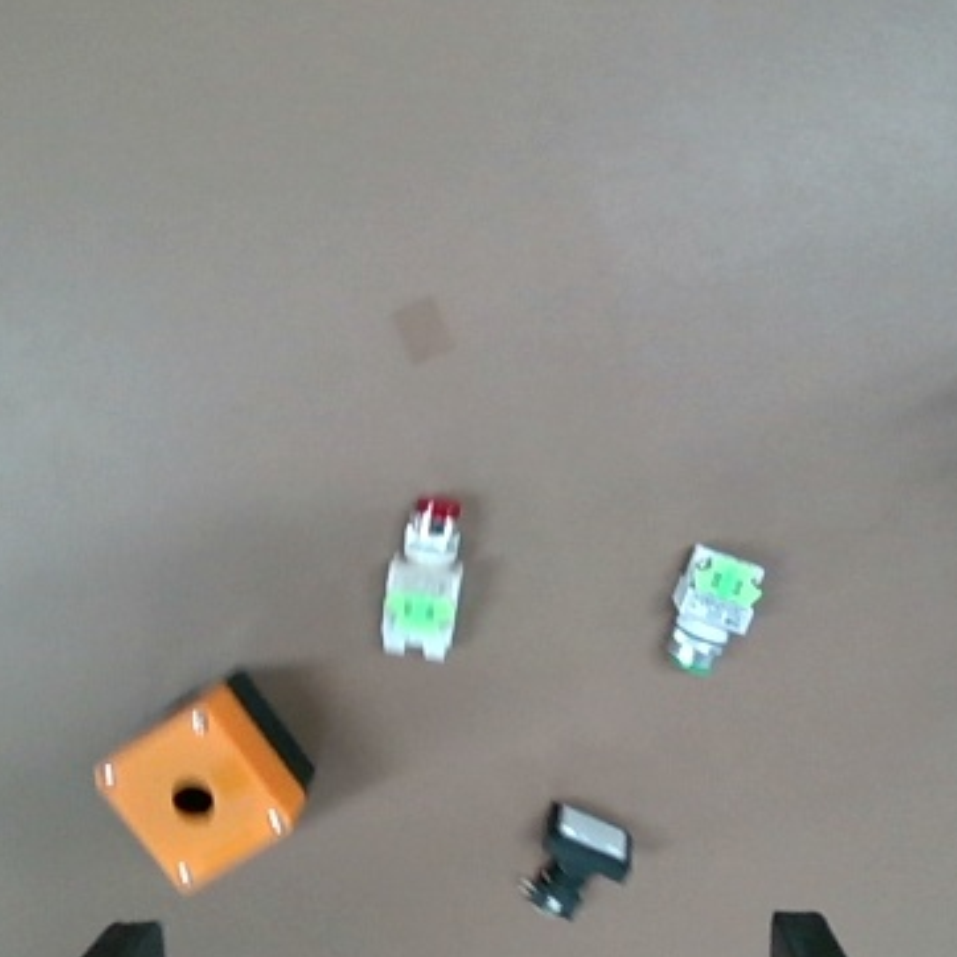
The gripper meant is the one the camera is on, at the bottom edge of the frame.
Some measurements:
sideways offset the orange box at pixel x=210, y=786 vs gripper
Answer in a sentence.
The lateral offset of the orange box from the gripper fingertips is 15cm to the left.
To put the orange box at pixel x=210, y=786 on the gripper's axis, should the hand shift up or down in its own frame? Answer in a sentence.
For pointing at the orange box at pixel x=210, y=786, the required vertical shift in the end effector's frame is down.
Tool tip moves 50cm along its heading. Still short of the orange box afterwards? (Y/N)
N.
